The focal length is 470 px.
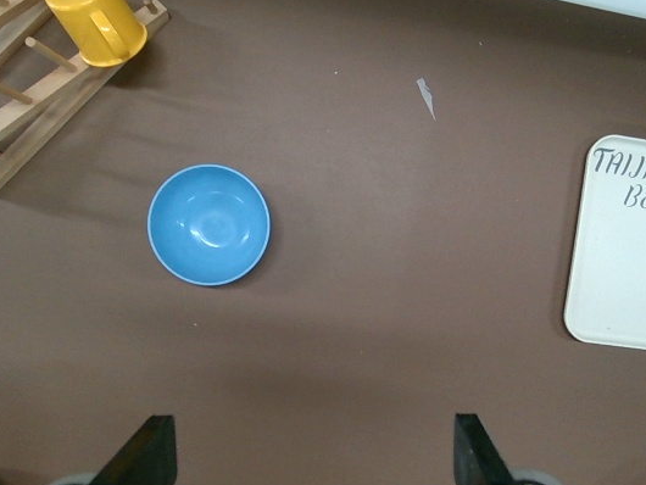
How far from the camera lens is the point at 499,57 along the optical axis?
1.914ft

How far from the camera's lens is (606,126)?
1.918ft

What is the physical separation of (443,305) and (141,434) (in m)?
0.496

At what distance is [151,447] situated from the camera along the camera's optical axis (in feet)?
0.441

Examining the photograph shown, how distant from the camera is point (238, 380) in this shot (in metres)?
0.589

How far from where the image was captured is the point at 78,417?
59.1cm

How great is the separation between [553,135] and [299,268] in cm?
36.4

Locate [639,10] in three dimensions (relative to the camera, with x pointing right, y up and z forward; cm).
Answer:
(40.7, 29.9, 58.4)

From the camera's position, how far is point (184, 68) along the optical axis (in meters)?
0.584

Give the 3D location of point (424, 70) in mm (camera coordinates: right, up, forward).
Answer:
(127, 215, 584)

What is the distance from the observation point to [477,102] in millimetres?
584

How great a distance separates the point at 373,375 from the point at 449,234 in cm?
20.1

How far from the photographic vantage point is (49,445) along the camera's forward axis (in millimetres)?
591

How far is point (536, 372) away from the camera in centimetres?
58.9

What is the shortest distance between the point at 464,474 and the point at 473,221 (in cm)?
48.9

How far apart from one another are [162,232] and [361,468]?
37.9 centimetres

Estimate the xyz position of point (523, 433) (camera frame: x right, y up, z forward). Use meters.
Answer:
(0.258, -0.246, 0.591)

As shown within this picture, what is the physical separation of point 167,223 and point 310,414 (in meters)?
0.290
